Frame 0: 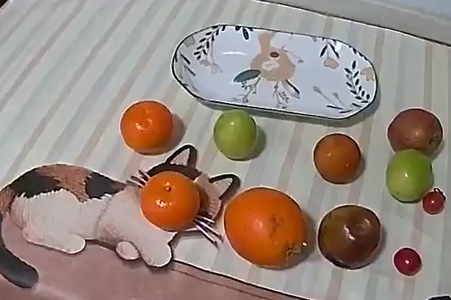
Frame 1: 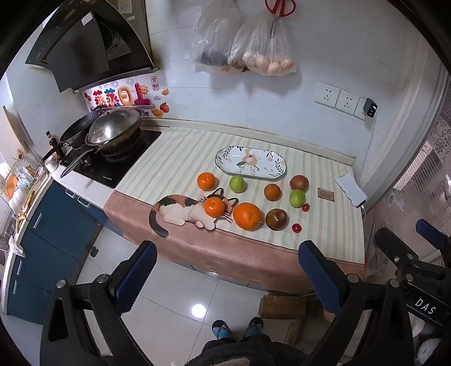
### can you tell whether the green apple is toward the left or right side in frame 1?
right

